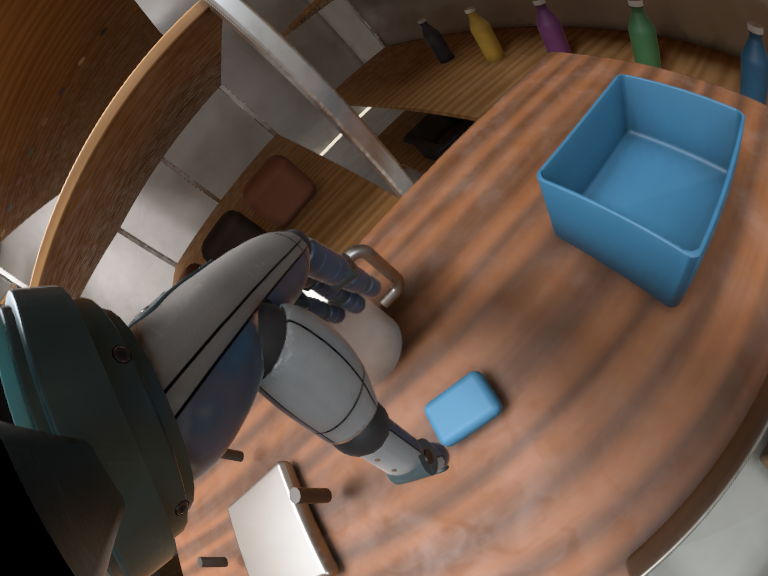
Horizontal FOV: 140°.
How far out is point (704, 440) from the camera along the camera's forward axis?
4.65 inches

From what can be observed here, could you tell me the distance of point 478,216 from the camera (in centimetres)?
33.7

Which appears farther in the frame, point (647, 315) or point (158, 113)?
point (158, 113)

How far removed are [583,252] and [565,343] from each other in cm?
8.7

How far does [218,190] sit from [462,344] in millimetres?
3055

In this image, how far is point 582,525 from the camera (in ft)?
0.481

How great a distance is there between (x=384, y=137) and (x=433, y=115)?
0.611 meters

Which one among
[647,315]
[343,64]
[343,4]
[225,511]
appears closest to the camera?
[647,315]

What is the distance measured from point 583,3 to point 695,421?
130.2cm

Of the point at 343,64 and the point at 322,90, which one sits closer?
the point at 322,90

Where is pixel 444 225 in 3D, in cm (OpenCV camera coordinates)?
(7.1, -7.4, 36.2)

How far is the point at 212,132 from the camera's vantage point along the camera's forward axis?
2.327 m

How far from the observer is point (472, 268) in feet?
1.021

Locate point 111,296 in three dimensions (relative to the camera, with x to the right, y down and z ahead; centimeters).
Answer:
(-294.0, 9.2, 250.6)

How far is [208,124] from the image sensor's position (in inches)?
89.31

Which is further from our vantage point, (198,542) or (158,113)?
(158,113)

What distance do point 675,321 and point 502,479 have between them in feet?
0.604

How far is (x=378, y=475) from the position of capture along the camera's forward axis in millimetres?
262

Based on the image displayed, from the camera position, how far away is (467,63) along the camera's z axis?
1012 millimetres

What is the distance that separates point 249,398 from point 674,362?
0.870ft

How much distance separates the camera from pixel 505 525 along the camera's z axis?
0.179 metres

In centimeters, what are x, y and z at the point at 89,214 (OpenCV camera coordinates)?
(-65.1, -16.2, 46.7)

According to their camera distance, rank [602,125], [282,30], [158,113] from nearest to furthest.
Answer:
[602,125]
[158,113]
[282,30]
